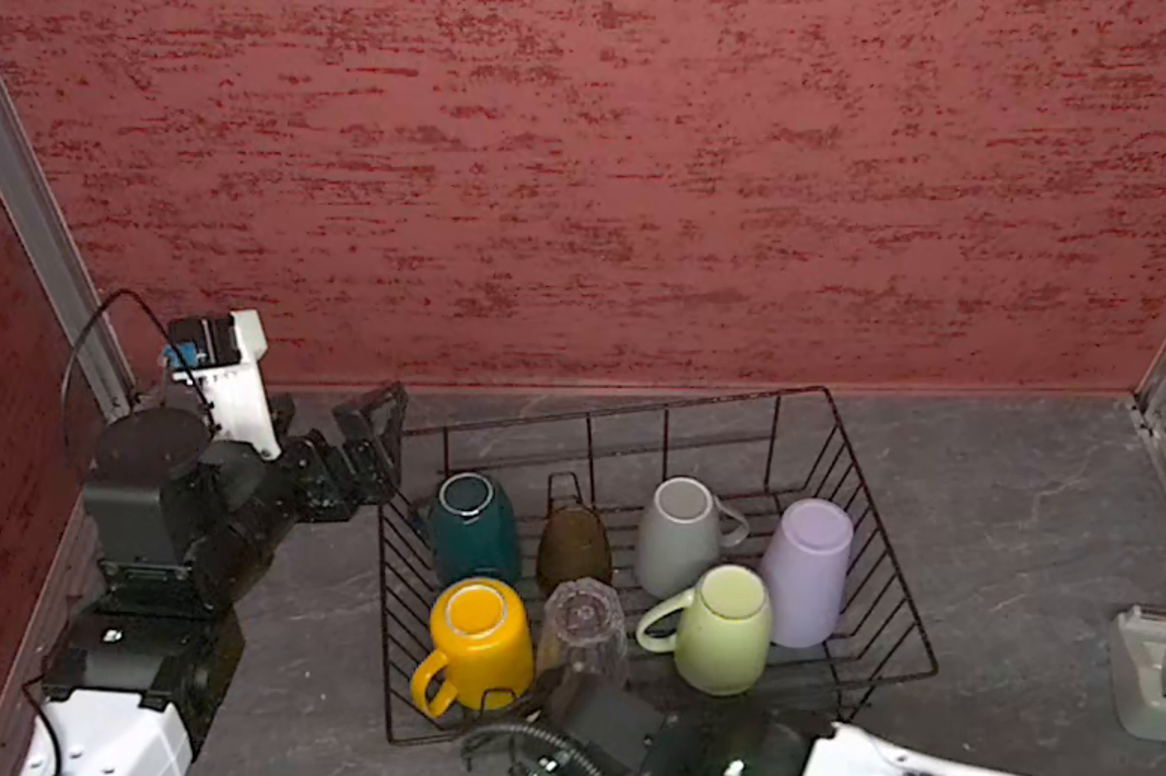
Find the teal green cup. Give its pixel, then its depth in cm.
(471, 525), 95.1 cm
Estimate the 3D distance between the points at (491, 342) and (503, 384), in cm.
7.0
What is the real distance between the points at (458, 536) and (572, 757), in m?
0.412
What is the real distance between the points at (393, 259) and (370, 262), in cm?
2.3
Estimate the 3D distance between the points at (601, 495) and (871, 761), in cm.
63.1
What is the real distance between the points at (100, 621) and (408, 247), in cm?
63.8
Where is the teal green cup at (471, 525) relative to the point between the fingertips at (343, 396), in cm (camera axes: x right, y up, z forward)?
6.8, -9.5, 19.2
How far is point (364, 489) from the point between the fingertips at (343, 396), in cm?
9.6
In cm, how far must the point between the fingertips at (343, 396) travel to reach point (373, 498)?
10.0
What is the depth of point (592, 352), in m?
1.234
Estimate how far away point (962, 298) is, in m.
1.175
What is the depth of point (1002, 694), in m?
1.006
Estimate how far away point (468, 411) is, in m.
1.231
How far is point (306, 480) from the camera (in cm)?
67.7
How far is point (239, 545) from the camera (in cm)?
62.9
